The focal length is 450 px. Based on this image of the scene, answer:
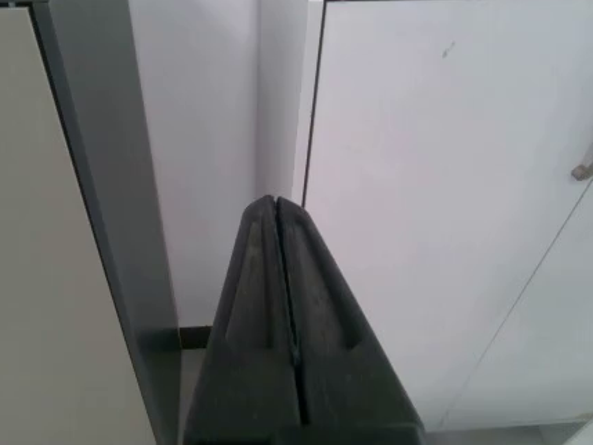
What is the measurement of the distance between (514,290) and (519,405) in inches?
10.02

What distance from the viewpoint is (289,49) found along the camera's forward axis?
0.309 m

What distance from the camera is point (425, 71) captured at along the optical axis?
0.933 ft

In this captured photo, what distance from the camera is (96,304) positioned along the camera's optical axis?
38.5cm

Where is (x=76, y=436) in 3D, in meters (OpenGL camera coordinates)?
(-0.273, -0.266, -0.525)

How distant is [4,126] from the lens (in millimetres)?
272

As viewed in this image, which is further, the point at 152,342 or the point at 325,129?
the point at 152,342

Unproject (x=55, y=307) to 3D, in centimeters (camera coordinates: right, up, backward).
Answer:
(-21.5, -7.6, -37.8)

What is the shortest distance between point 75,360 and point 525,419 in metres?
0.586

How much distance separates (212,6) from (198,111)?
11.9cm

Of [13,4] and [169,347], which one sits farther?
[169,347]

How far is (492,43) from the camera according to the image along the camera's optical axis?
28.0cm

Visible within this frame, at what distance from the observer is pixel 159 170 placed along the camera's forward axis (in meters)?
0.580

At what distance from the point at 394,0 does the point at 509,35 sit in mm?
74

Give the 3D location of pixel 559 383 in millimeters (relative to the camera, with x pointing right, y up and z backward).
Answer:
(313, -194, -581)

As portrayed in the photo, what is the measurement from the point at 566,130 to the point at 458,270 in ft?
0.451

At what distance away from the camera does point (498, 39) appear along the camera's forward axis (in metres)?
0.279

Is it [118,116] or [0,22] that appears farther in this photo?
[118,116]

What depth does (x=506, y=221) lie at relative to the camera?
14.96 inches

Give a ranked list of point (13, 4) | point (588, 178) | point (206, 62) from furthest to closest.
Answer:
point (206, 62) > point (588, 178) > point (13, 4)

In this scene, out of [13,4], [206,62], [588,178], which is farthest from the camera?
[206,62]

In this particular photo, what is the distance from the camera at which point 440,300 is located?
435 millimetres

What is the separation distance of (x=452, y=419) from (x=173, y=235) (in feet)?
1.489
